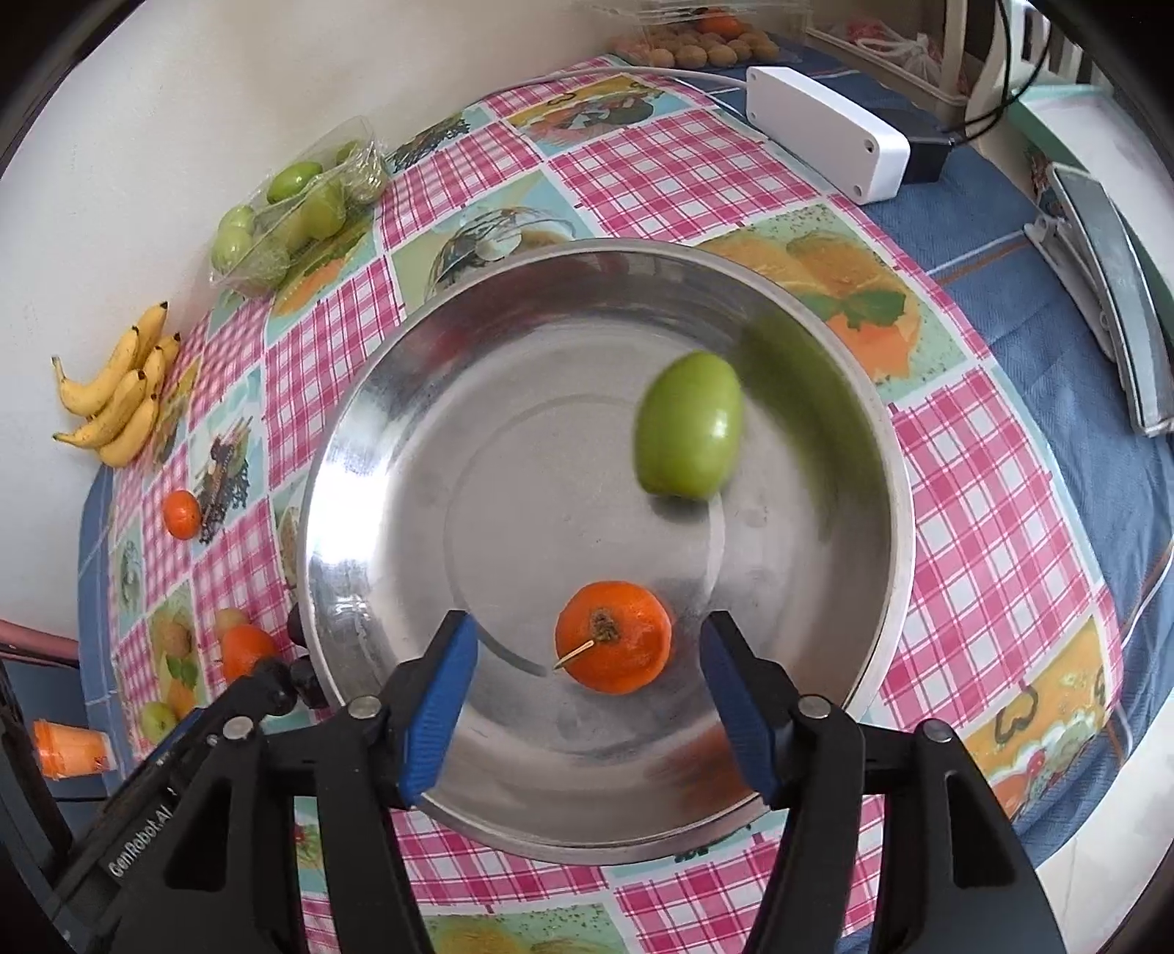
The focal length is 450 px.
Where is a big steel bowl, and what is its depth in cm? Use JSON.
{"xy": [470, 478], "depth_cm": 19.2}
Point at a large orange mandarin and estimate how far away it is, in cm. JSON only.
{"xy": [629, 627], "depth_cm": 13.0}
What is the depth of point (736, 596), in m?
0.15
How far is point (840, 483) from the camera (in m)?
0.14
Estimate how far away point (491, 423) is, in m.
0.20
